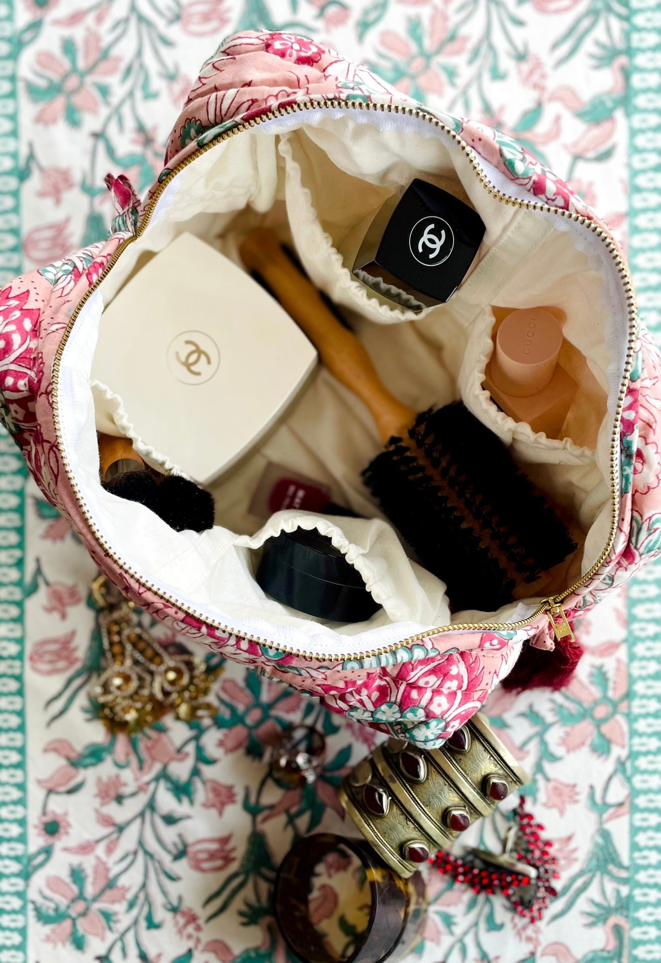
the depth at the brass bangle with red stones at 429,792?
About 45.6 cm.

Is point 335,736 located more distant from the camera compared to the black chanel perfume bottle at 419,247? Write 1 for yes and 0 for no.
1

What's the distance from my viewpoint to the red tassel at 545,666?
The depth is 47.4 cm.

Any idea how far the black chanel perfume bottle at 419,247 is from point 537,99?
~16.6 cm

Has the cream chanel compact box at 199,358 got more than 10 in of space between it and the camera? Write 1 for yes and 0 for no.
1

